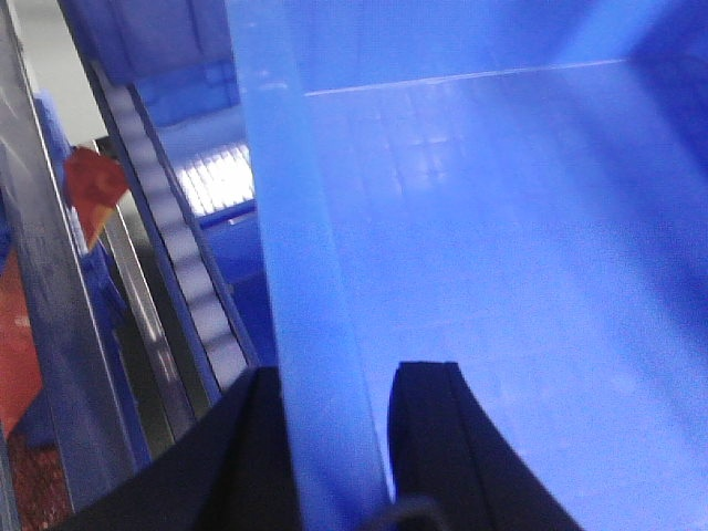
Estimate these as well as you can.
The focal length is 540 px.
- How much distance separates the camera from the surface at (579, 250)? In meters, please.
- About 0.299 m
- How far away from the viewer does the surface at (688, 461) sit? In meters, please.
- About 0.256 m
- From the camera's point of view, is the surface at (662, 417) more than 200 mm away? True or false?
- True
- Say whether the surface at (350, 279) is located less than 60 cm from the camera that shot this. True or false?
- True
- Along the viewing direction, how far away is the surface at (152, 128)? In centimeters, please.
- About 53.1 cm
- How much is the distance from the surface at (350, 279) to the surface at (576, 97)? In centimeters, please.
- About 19.4 cm
